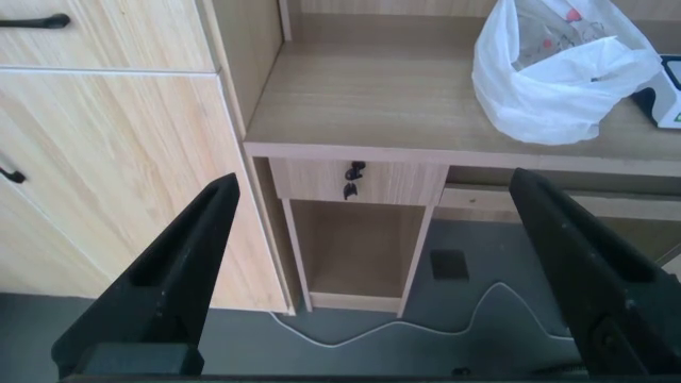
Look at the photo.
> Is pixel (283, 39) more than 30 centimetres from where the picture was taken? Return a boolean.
True
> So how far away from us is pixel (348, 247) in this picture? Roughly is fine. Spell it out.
Ninety-seven centimetres
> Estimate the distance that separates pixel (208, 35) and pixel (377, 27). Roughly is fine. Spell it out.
Forty-two centimetres
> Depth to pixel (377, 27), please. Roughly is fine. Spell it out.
Seventy centimetres
